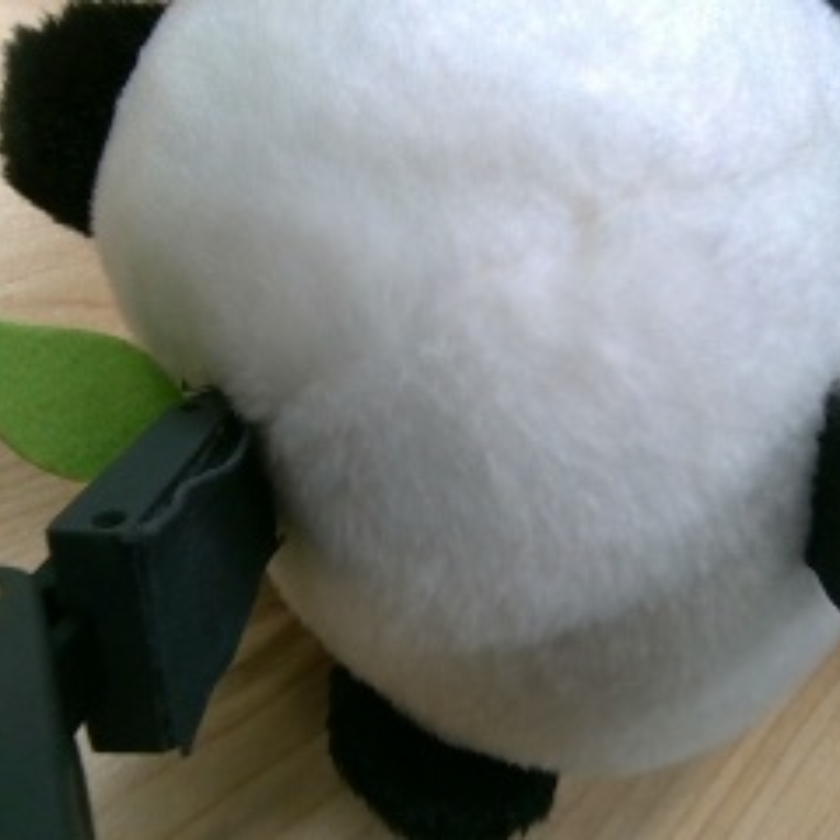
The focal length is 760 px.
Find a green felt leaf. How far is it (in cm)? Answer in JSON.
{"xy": [57, 386], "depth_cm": 10.6}
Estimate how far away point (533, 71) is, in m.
0.075
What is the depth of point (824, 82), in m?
0.084
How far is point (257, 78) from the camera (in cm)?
8.0
